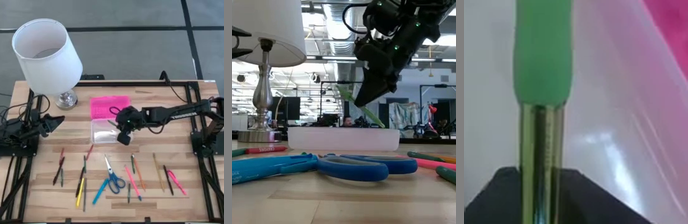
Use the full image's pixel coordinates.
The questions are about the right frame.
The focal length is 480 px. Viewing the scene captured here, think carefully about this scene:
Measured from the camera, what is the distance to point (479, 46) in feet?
0.698

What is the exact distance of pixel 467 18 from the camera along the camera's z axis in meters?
0.216

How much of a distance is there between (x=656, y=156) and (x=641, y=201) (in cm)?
1.9

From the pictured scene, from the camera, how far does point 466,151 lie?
0.648 feet

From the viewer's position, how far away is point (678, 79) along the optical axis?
0.183 m

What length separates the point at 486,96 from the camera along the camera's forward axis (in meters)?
0.206

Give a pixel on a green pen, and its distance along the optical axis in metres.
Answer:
(539, 2), 0.089 metres

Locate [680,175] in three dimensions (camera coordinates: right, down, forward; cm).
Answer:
(4.0, 2.5, 19.8)

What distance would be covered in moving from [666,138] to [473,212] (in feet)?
0.429

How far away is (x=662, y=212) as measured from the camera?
0.198 meters

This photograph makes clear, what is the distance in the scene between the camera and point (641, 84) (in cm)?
20.2

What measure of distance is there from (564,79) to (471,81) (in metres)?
0.121

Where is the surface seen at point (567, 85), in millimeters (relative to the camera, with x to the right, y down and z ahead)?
(-2, -5, 95)

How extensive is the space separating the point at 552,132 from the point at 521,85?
1.2 centimetres

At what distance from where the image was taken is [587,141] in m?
0.204
